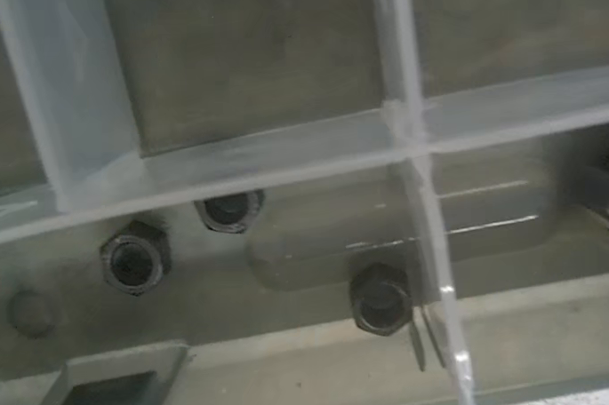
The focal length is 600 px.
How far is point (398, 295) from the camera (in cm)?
18.2
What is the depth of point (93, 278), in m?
0.185
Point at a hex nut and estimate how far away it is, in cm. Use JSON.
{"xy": [135, 255], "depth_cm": 18.1}
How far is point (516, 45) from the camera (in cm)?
16.6
